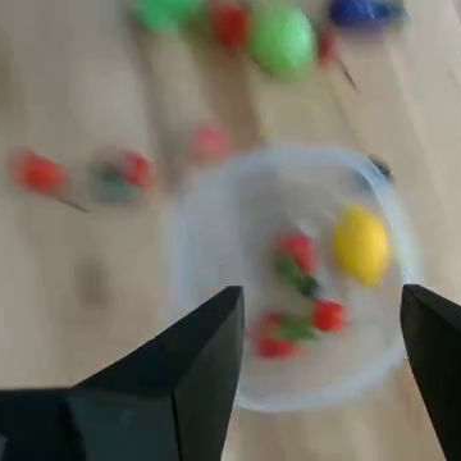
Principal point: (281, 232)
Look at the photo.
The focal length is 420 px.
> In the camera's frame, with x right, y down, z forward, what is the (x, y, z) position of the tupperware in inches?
(-2.4, -0.4, 12.5)
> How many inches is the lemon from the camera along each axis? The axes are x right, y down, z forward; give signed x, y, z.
(2.1, 0.4, 11.5)
